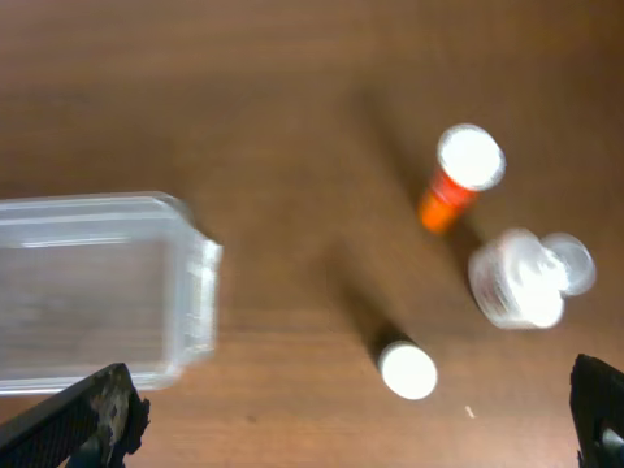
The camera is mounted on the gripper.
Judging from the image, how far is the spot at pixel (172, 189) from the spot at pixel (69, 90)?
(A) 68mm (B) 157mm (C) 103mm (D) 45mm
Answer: B
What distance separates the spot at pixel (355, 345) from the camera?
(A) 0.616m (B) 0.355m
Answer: B
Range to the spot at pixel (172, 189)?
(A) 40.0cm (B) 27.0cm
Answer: A
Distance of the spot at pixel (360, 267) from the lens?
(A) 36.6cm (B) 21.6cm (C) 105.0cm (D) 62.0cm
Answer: A
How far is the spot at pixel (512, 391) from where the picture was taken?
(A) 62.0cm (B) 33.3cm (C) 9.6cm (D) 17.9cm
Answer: B
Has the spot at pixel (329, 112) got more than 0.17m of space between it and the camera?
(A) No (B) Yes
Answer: B
